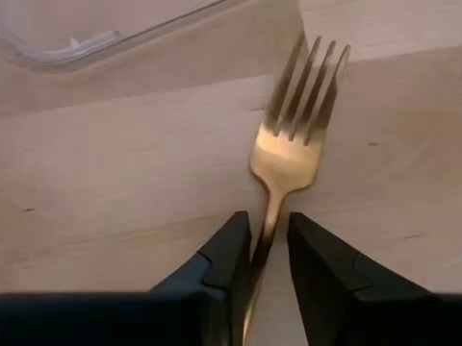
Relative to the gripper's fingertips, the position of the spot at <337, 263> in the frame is lower.
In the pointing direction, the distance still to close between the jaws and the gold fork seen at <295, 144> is 0.008 m.
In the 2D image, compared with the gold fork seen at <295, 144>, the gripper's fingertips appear lower.
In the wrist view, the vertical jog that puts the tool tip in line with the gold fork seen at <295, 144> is 0.028 m up.
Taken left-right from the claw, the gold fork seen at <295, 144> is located 0.008 m right.
